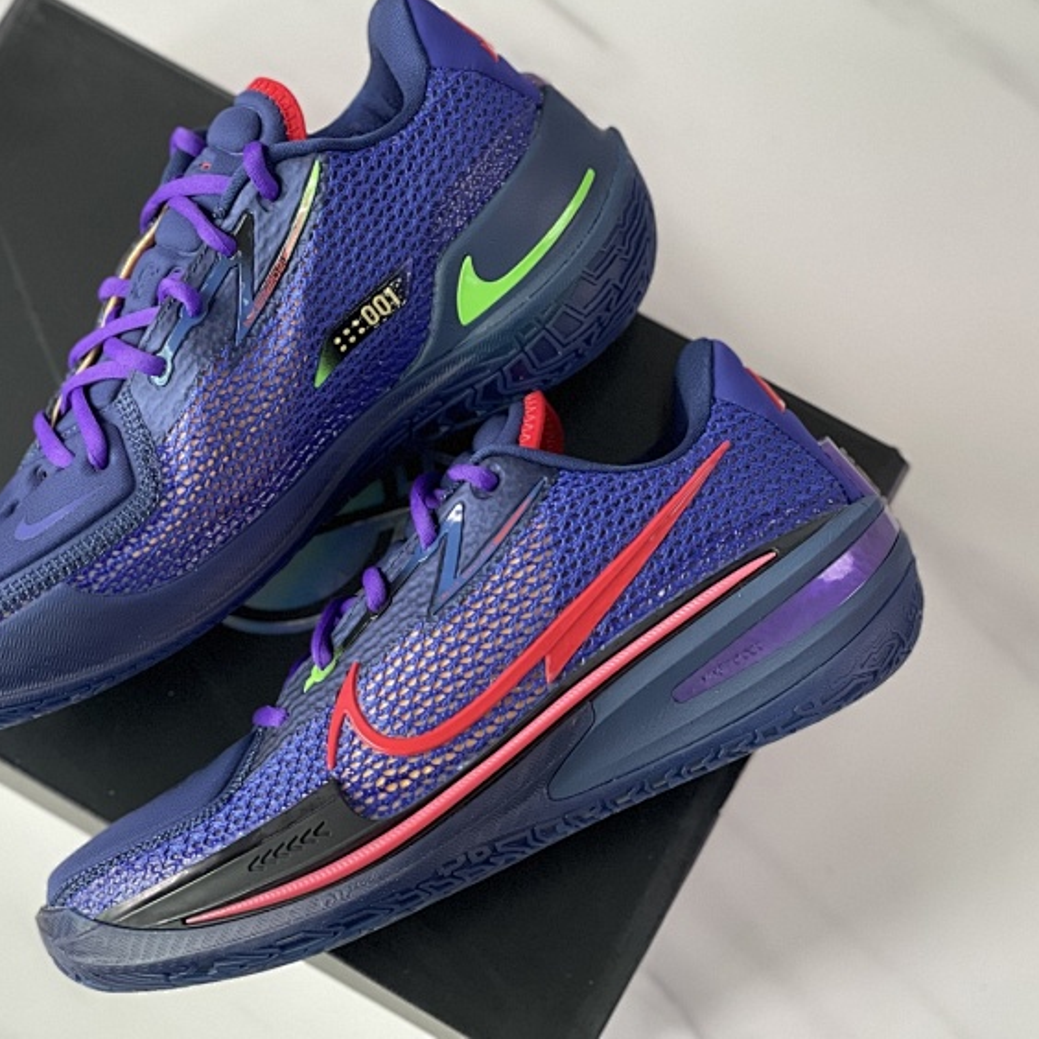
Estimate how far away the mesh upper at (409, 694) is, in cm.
88.2
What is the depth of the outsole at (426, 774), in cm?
87.1
